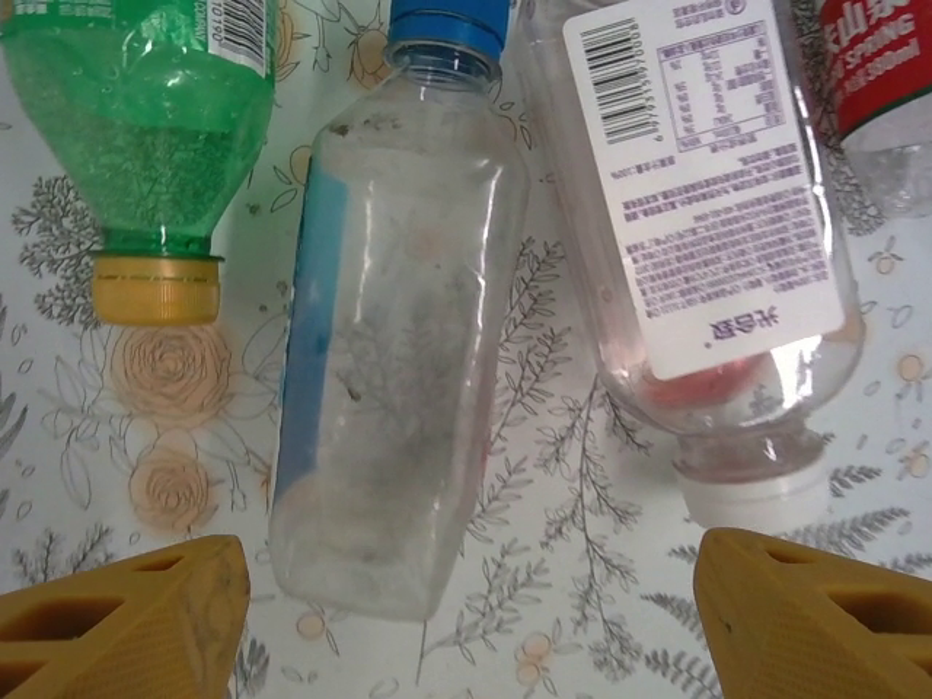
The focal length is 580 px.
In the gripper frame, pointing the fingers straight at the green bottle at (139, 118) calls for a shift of 2.9 in left and 2.5 in up.
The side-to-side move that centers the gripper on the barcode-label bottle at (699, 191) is 2.3 in right.
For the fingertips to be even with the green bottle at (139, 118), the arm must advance 2.6 in.
